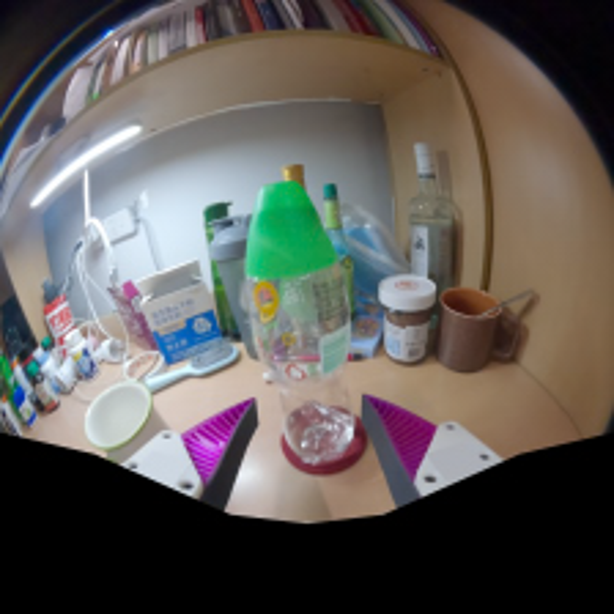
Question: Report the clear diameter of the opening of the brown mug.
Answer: roughly 0.095 metres

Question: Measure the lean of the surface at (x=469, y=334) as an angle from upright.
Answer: roughly 4°

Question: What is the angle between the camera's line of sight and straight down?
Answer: roughly 65°

